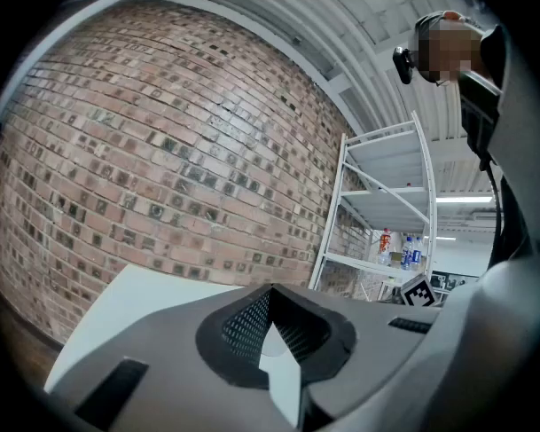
Prompt: Can you tell if the spot at pixel (250, 239) is more than 90 centimetres away from the camera?
Response: no

Prompt: How far off is the spot at pixel (156, 246) from whoever took this picture, in centimetres? Leave out the unit.
Response: 41.1

Prompt: How far into the scene is the spot at pixel (287, 266), counting from the camera, in centimetres? Leave out the unit.
Response: 71.8

Prompt: Which is farther out, the spot at pixel (228, 92) or the spot at pixel (176, 227)?
Response: spot at pixel (228, 92)

Prompt: Depth check: which is nearer the camera, the spot at pixel (371, 269) or the spot at pixel (363, 158)?
Response: spot at pixel (371, 269)

